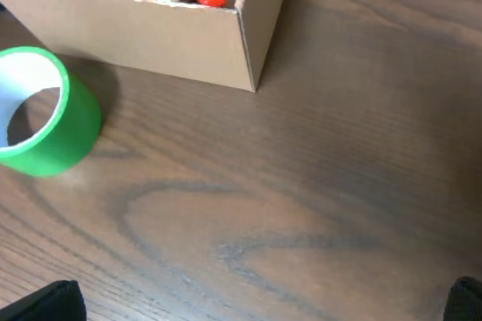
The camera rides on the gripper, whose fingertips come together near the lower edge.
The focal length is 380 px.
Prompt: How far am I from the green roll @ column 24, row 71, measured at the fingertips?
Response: About 30.3 centimeters.

